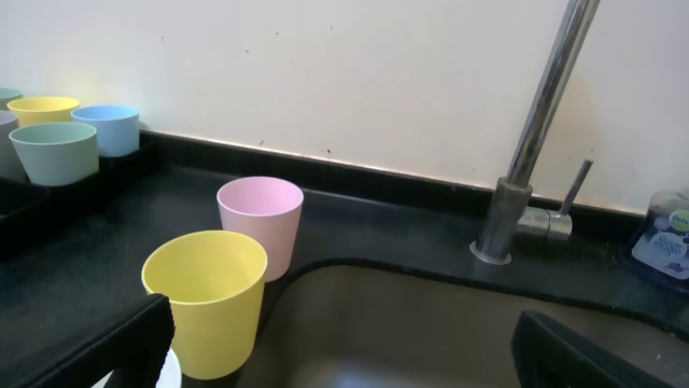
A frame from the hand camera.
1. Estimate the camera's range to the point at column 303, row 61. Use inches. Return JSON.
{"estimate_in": 17.9}
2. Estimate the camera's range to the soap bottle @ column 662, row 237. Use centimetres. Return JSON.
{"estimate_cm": 39.5}
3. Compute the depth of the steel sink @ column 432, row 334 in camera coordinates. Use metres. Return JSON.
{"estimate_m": 0.327}
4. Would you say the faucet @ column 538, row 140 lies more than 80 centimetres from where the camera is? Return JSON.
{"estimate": false}
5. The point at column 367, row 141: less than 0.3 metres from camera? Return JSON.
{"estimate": false}
